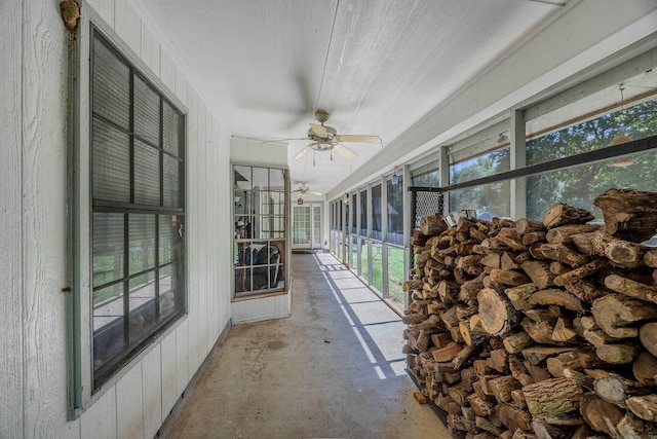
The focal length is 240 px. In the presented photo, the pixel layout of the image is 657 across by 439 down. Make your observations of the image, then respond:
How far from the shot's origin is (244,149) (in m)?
3.26

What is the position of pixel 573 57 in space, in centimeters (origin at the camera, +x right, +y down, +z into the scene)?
(126, -83, 121)

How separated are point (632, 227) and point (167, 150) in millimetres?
2449

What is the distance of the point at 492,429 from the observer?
1271 mm

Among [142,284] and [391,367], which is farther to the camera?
[391,367]

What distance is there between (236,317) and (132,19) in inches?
122

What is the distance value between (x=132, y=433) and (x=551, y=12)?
3185 mm

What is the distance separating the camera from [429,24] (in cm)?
135

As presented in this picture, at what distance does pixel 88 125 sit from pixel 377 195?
4.31 metres

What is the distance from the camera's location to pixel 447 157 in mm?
2629

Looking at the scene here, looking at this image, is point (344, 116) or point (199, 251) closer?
point (199, 251)

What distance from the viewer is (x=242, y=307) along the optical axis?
3.24 m

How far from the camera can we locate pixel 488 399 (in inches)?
51.8

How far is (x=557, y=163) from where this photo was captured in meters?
1.11

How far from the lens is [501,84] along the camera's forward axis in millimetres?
1630

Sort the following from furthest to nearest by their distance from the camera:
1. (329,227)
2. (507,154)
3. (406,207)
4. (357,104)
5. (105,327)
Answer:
1. (329,227)
2. (406,207)
3. (357,104)
4. (507,154)
5. (105,327)

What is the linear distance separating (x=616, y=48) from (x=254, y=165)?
3268mm

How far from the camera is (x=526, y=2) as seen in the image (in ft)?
3.94

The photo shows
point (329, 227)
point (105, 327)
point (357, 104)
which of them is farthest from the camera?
point (329, 227)

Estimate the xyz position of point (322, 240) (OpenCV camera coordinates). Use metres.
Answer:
(-0.26, 0.93, 10.67)

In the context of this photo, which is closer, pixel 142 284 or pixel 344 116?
pixel 142 284

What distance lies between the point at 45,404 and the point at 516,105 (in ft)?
9.59

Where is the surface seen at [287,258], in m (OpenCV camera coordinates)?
(-0.62, 0.60, 3.62)
